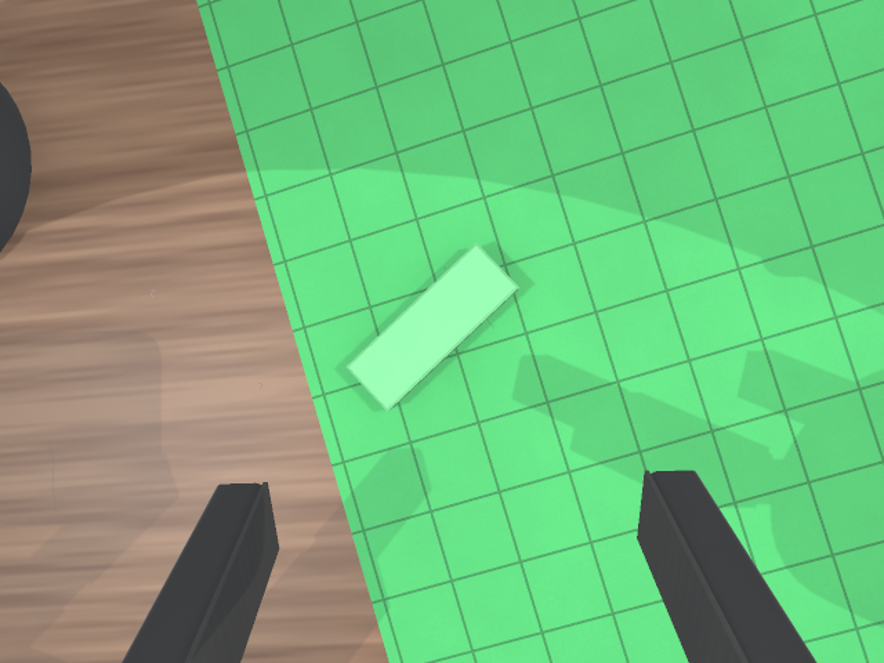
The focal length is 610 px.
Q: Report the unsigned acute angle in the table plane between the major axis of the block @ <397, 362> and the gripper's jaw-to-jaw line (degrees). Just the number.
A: 41
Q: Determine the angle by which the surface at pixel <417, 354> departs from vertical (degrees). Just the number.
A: 90
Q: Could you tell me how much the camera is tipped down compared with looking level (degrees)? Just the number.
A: 85
